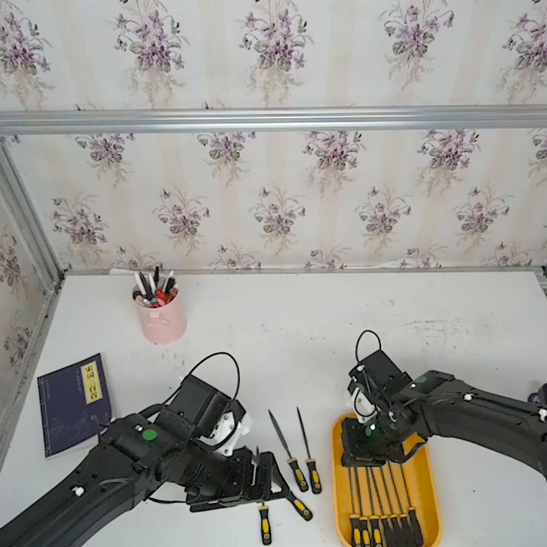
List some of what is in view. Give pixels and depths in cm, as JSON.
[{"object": "dark blue notebook", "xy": [74, 397], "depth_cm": 100.3}, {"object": "pink pen cup", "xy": [165, 323], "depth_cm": 103.5}, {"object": "pens in cup", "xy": [152, 291], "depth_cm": 106.8}]
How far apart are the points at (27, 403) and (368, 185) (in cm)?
81.4
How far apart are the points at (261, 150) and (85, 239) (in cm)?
46.4
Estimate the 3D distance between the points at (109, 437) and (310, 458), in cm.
45.5
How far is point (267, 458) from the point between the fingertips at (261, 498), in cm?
10.0
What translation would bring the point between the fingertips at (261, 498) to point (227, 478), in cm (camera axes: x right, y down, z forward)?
-4.1, -5.3, -8.0
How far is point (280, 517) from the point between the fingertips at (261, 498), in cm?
12.5
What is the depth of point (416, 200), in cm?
113.6
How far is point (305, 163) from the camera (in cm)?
106.5
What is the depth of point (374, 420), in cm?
79.4
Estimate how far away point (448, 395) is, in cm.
64.5
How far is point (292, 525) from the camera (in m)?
0.863
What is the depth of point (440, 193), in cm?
113.0
